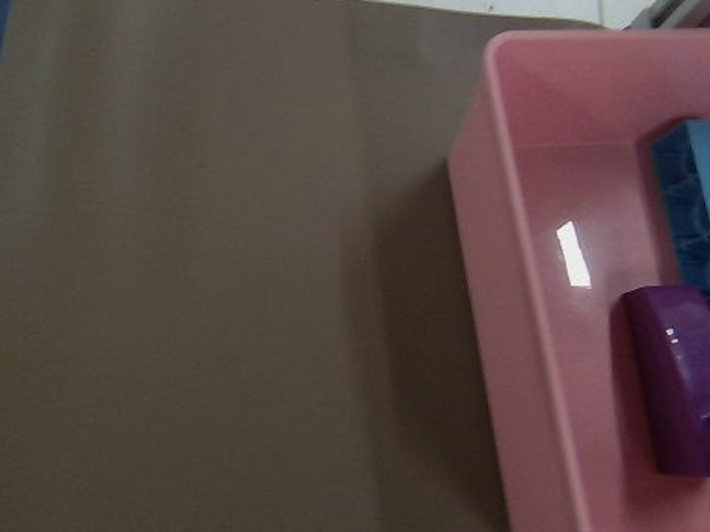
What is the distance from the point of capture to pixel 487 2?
1.801 feet

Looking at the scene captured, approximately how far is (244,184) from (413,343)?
0.408ft

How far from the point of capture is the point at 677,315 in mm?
373

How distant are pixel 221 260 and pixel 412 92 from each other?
0.478 ft

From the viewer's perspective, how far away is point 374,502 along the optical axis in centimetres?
34.7

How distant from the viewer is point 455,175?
38.9cm

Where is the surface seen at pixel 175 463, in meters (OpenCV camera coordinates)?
(-0.087, 0.096, 0.343)

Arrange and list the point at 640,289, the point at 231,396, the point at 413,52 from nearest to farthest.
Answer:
1. the point at 231,396
2. the point at 640,289
3. the point at 413,52

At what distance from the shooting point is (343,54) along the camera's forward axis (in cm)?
40.9

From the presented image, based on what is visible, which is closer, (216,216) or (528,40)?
(528,40)

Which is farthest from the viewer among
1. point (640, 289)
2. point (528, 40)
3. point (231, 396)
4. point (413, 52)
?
point (413, 52)

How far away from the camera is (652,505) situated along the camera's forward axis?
0.370 m

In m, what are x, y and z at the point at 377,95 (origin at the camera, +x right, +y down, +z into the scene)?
(0.012, -0.097, 0.403)

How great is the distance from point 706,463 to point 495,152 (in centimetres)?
18.7

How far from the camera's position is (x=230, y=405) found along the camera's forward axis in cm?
35.2

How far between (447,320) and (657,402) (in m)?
0.114

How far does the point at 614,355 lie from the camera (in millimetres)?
388

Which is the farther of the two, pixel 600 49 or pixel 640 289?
pixel 640 289

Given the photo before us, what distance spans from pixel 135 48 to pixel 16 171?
0.326ft

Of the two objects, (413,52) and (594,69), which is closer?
(594,69)

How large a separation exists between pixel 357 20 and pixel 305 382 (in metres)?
0.213

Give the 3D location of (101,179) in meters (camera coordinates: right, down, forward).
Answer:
(-0.135, -0.046, 0.373)

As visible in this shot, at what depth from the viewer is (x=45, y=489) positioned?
0.333 metres
